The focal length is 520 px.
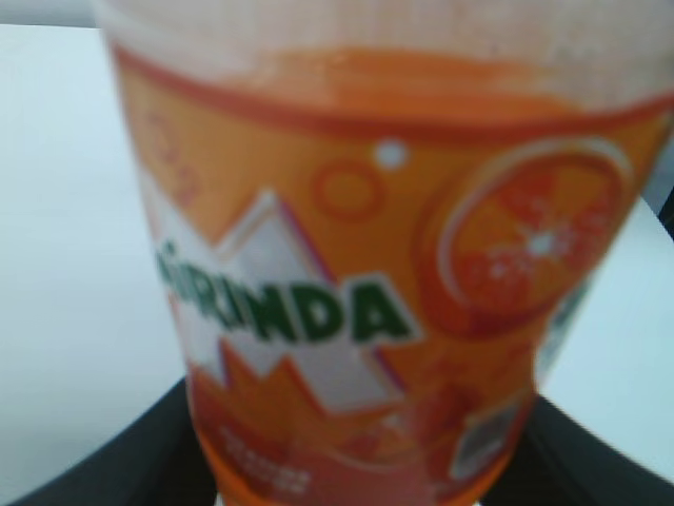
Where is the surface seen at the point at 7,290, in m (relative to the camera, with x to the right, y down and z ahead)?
(-0.144, 0.024, 0.229)

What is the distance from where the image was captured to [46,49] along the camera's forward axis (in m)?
0.429

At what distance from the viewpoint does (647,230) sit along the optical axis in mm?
283

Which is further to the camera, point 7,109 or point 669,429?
point 7,109

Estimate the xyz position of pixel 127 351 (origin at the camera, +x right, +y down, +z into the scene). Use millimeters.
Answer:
(-83, 46, 207)

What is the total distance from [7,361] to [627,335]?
25.2 centimetres

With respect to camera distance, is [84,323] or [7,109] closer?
[84,323]

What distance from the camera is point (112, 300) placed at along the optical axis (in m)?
0.227

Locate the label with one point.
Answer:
(368,306)

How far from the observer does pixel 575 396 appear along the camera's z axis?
202 millimetres

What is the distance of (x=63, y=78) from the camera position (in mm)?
390

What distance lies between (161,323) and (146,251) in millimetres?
48

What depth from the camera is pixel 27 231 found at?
259 mm

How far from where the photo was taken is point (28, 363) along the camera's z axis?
0.200 m

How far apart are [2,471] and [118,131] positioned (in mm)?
226

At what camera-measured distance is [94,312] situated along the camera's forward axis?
0.222 metres
